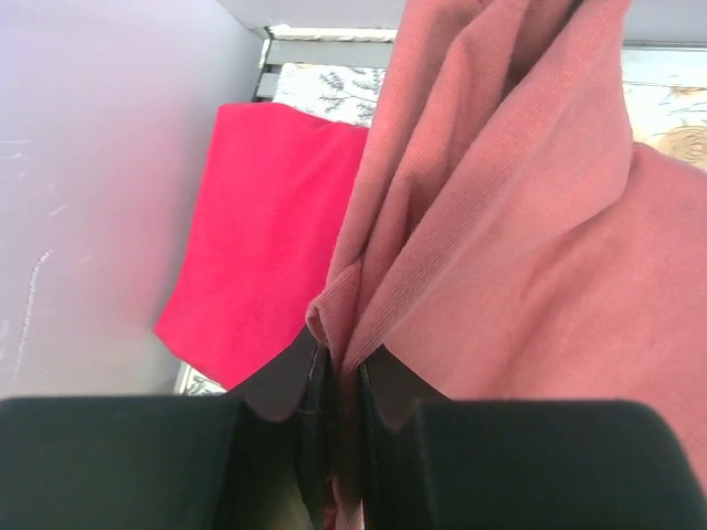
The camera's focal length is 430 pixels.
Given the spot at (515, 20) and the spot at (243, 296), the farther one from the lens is the spot at (243, 296).
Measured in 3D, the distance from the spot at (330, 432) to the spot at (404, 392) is 1.4 inches.
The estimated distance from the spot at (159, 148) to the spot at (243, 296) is 5.1 inches.
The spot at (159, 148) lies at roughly 12.7 inches from the camera.
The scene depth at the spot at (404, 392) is 3.1 inches.
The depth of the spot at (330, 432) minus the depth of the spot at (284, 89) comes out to -9.3 inches.
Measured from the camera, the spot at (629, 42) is 10.0 inches away.
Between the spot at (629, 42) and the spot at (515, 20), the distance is 8.2 inches.
